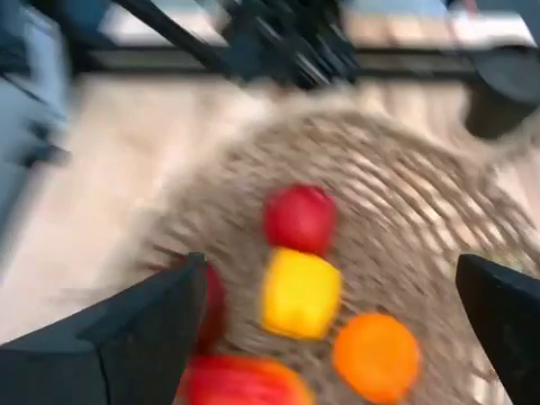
(1) So how far away from us is the point at <315, 153> in this picture in centimetres?
Solution: 35
(2) So how far away from us is the point at <201, 108> in this picture in centimetres?
Solution: 56
(3) So how far away from us is the point at <453, 224> in this picture in centimetres?
Solution: 30
(4) So how far away from us is the point at <125, 329> in this picture in centimetres?
Solution: 7
(5) So how far away from us is the point at <269, 62> in this picture in centimetres?
Solution: 37
(6) So how far away from us is the point at <450, 28> in this picture in centimetres?
Solution: 63
(7) the depth at the point at <318, 304> in centimetres?
Solution: 33
(8) Taking depth into account, what's the distance between the point at <450, 28> and the point at <269, 62> in centimetres?
Solution: 45
